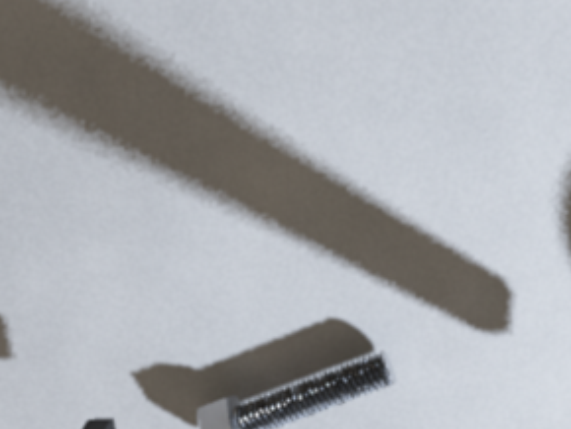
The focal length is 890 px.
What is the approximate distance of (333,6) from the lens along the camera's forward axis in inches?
4.89

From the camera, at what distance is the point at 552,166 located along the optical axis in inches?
5.15

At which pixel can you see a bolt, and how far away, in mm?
(288,404), 141 mm

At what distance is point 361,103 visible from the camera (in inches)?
5.07

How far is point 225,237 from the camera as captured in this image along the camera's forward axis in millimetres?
138

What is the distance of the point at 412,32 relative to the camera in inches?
4.91

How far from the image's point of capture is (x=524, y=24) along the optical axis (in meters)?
0.12
